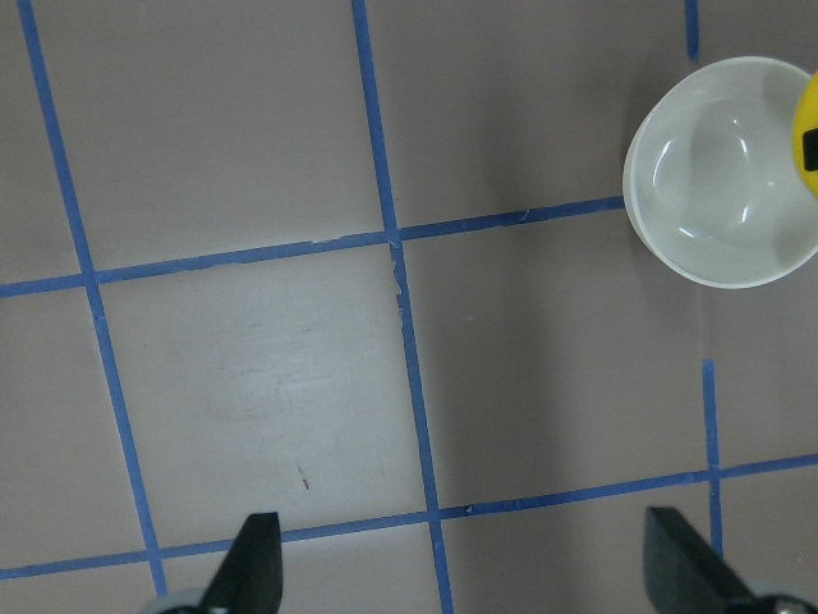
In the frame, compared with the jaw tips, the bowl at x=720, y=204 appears higher.
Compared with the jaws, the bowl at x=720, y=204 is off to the right.
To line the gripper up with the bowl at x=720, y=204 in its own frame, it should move 225 millimetres right and 105 millimetres up.
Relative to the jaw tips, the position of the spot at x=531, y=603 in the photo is lower.
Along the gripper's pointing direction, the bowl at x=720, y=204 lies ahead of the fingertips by 317 millimetres.
